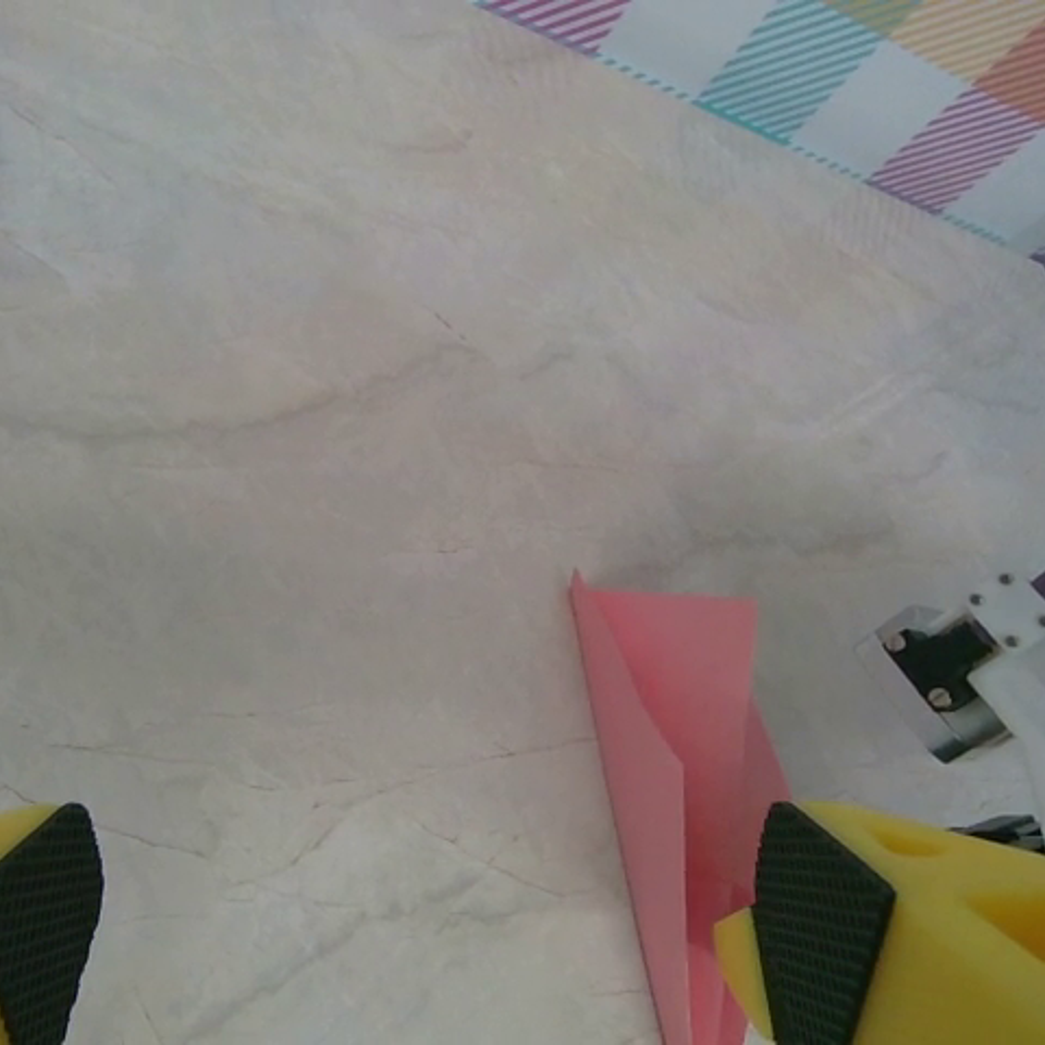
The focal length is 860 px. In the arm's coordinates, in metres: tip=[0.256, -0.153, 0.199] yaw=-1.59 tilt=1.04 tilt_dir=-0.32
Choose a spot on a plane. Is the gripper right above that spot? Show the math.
Plane: at (671, 741)
Where the gripper would land: (126, 946)
Offset right in the picture ≈ 0.188 m
Offset up in the picture ≈ 0.075 m
Picture right, in the arm's axes = (cos(yaw), sin(yaw)) = (cos(-1.59), sin(-1.59)) = (-0.019, -1.000)
Picture up, in the arm's axes = (-sin(yaw), cos(yaw)) = (1.000, -0.019)
Move = offset right × picture right + offset up × picture up = 0.188 × (-0.019, -1.000) + 0.075 × (1.000, -0.019) = (0.071, -0.189) m
New position = tip + move = (0.256, -0.153) + (0.071, -0.189) = (0.327, -0.342) m
Length of the move = √(0.071² + (-0.189)²) = 0.202 m
Lined up (within 0.02 m)? 0.202 ≥ 0.02, so no
